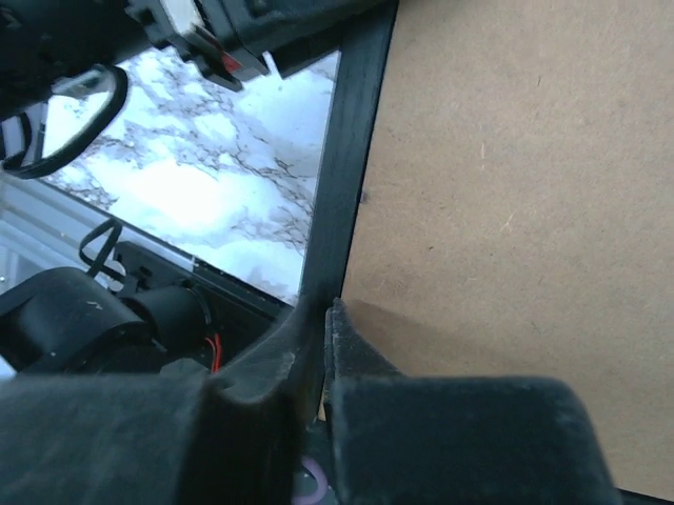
Nearer to camera: the point at 479,271, or the point at 144,87? point at 479,271
Nearer to camera: the point at 339,256, or the point at 70,193? point at 339,256
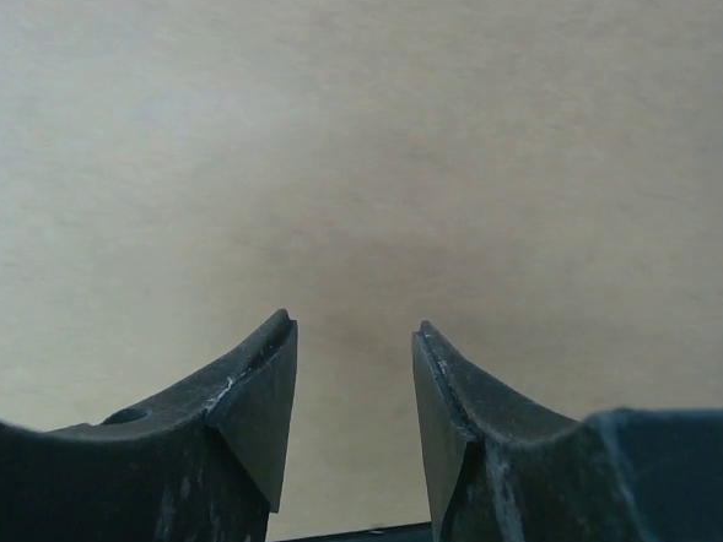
Nearer to camera: the point at 212,416, or the point at 452,193? point at 212,416
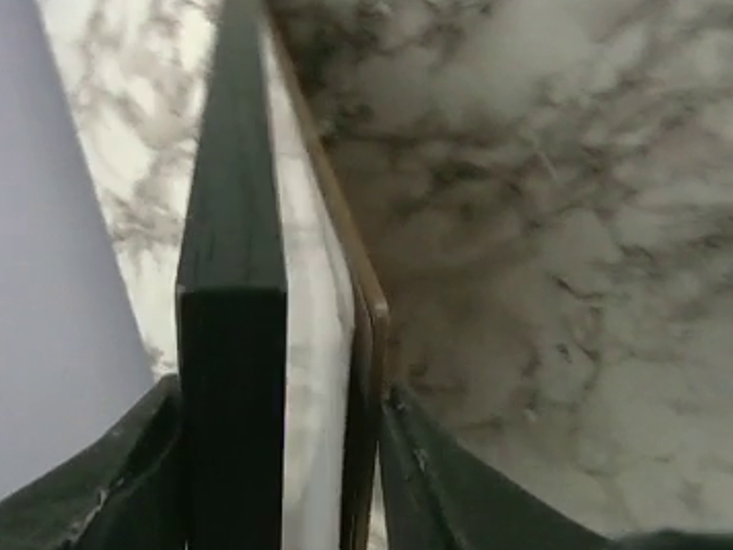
Nearer to camera: the point at 262,279, or the point at 707,75? point at 262,279
